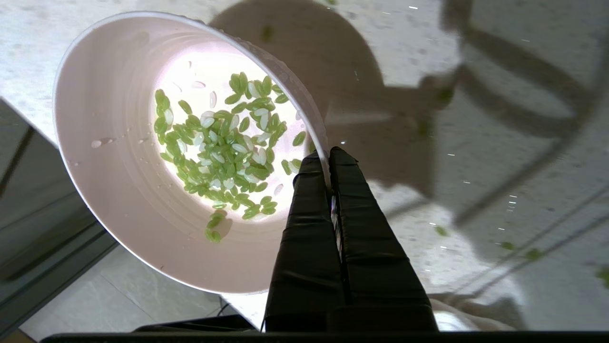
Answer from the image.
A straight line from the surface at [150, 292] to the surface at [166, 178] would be 1.561m long.
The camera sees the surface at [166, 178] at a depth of 0.174m.
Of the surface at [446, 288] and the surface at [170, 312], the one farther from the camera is the surface at [170, 312].
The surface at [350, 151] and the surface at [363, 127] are 0.016m apart.
